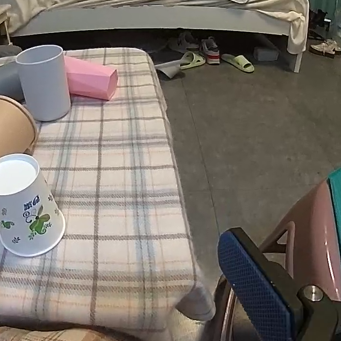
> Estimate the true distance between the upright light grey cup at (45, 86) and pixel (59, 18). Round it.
Approximately 132 centimeters.
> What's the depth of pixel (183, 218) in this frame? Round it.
Approximately 31 centimeters.
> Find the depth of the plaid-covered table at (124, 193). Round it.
Approximately 33 centimeters.
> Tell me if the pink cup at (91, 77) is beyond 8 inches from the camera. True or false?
True.
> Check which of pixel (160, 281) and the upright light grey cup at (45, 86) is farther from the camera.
The upright light grey cup at (45, 86).
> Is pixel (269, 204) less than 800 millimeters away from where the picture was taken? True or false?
False.
